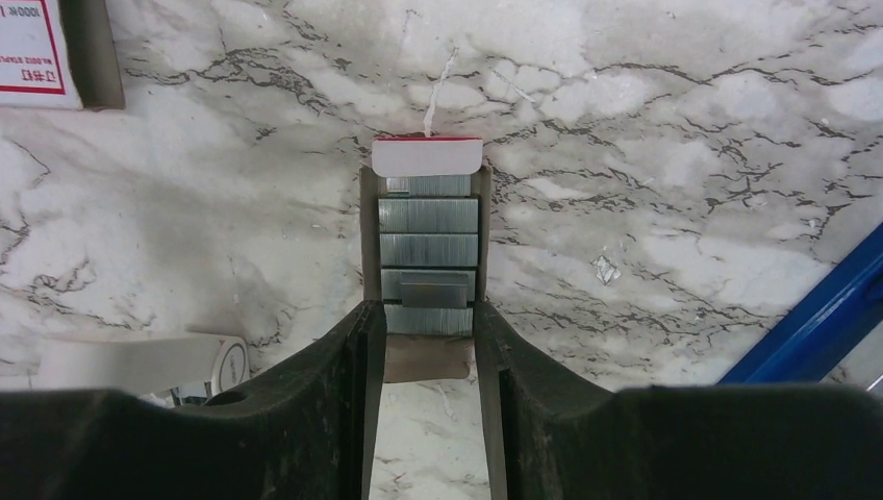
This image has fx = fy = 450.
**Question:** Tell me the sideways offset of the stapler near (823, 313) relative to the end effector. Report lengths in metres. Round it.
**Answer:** 0.14 m right.

